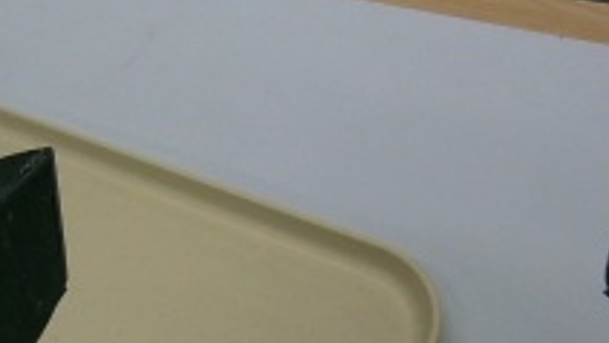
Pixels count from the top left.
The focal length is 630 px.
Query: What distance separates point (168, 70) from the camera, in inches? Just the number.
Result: 15
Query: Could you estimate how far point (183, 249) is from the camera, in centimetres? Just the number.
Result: 27
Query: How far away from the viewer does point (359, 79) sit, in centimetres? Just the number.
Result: 36
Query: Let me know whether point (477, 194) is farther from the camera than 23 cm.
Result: yes
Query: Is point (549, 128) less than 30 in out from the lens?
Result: yes
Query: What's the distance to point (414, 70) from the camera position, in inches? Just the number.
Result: 14
